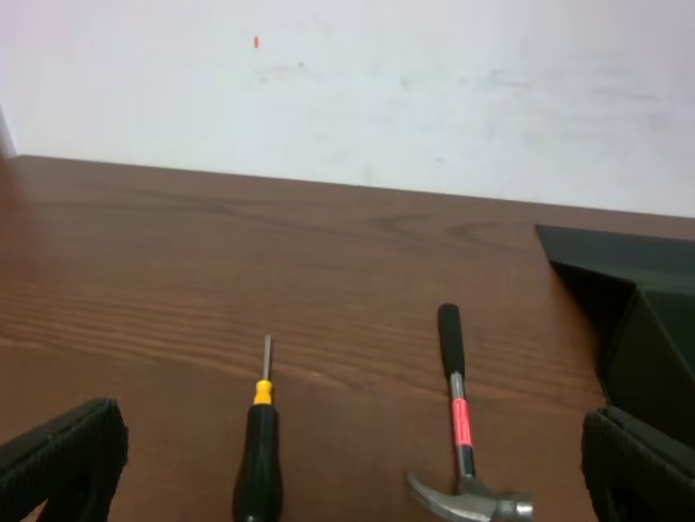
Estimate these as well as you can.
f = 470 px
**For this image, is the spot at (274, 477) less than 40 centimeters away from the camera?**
yes

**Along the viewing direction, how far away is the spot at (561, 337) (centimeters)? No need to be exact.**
about 38 centimeters

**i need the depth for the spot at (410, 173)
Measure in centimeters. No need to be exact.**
about 60 centimeters

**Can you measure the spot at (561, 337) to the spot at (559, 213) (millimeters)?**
about 240 millimeters

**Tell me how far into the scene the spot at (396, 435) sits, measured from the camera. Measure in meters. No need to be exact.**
about 0.29 meters

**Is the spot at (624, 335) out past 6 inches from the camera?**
yes

